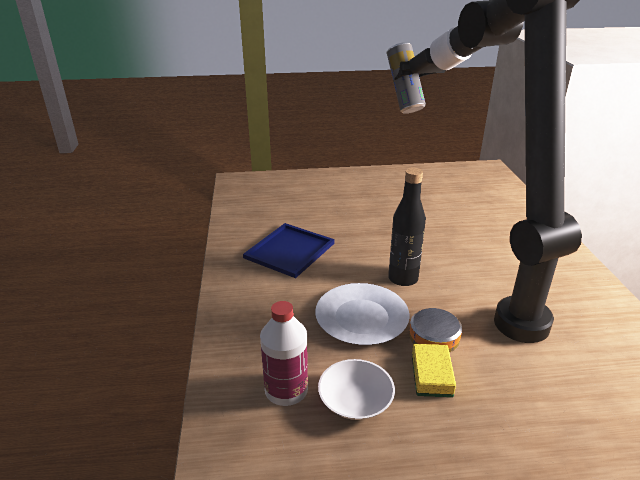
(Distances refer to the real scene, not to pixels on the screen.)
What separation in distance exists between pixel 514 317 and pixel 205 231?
197.2cm

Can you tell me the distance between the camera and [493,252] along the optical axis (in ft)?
3.678

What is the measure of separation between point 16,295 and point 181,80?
3.239 m

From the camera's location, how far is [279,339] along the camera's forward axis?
71.8 centimetres

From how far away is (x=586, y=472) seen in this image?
68.5 centimetres

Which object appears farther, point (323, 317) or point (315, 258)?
point (315, 258)

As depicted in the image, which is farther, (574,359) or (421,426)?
(574,359)

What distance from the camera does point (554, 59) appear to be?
72.4cm

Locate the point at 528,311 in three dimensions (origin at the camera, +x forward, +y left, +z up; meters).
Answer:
(0.873, -0.347, -0.119)

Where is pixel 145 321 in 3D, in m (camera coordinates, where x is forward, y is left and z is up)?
(2.062, 0.686, -0.320)

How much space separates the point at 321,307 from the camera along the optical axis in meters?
0.948

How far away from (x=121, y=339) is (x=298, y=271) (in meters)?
1.209

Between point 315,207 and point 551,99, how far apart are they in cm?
65.7

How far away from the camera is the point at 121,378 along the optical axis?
1.812 m

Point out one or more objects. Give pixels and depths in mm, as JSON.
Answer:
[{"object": "sponge", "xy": [433, 370], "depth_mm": 798}, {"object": "bowl", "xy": [356, 389], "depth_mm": 798}]

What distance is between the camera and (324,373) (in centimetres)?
79.4

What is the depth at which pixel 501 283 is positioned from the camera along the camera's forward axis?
102.9cm

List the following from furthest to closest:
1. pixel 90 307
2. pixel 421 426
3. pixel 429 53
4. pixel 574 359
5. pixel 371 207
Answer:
pixel 90 307 → pixel 371 207 → pixel 429 53 → pixel 574 359 → pixel 421 426
